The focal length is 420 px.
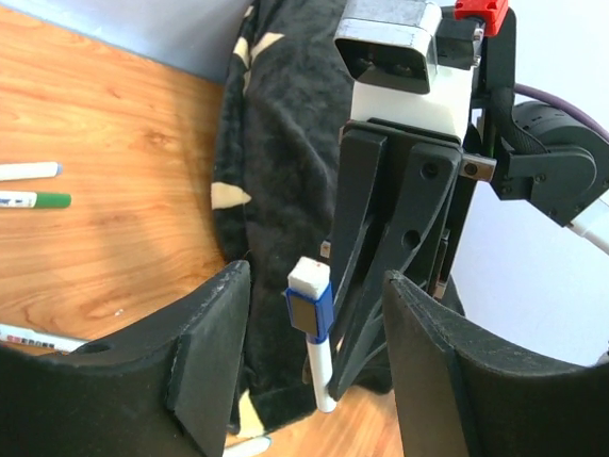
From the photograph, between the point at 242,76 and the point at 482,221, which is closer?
the point at 242,76

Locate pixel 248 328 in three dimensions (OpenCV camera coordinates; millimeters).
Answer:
(-57, 102, 426)

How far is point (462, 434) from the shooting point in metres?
0.067

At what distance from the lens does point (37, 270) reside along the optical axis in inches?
12.61

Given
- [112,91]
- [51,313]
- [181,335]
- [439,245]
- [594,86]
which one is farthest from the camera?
[594,86]

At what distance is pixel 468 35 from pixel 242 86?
1.537ft

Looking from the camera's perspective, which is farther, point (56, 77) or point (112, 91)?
point (112, 91)

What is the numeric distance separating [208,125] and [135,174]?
22.0 cm

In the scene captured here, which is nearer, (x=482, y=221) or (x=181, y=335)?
(x=181, y=335)

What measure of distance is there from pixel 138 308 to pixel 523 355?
356 millimetres

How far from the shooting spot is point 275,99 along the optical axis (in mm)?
536

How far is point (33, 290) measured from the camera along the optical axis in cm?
31.0

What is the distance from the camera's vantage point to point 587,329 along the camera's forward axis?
71.9 cm

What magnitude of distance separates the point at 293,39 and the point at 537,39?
448 millimetres

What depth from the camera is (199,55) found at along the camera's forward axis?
702 millimetres

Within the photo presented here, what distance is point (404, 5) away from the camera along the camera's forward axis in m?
0.168

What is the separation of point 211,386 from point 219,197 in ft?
1.407

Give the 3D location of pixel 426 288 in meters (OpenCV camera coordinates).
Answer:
(0.067, 0.033, 0.228)

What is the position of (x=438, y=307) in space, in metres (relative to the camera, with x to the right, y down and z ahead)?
(0.033, 0.020, 0.103)

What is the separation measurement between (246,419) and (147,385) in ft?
1.192

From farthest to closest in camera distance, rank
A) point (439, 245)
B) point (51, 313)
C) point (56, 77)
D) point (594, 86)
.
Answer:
point (594, 86) → point (56, 77) → point (51, 313) → point (439, 245)

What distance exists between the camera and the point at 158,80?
608mm

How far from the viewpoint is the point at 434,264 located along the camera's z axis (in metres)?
0.224
